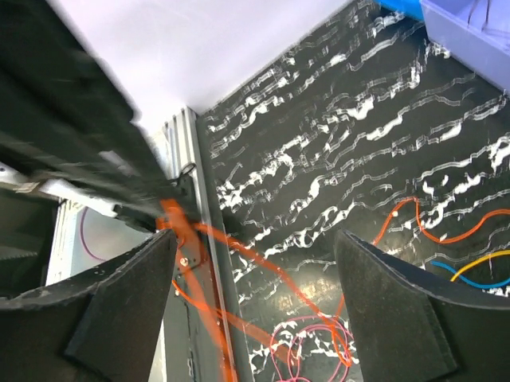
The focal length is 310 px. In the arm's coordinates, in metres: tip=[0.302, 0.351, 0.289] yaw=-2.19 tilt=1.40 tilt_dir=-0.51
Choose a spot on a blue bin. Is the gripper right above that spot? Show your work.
Blue bin: at (479, 44)
Going straight down, the gripper lands at: (388, 308)
Error right in the picture ≈ 0.165 m
Error up in the picture ≈ 0.255 m
Picture right, in the arm's axes = (cos(yaw), sin(yaw)) = (cos(-2.19), sin(-2.19)) = (-0.580, -0.814)
Picture up, in the arm's axes = (-sin(yaw), cos(yaw)) = (0.814, -0.580)
Move = error right · picture right + error up · picture up = 0.165 · (-0.580, -0.814) + 0.255 · (0.814, -0.580) = (0.112, -0.282) m
New position = tip + move = (0.302, 0.351) + (0.112, -0.282) = (0.414, 0.069) m
Length of the move = √(0.112² + (-0.282)²) = 0.303 m
Lined up (within 0.02 m)? 0.303 ≥ 0.02, so no
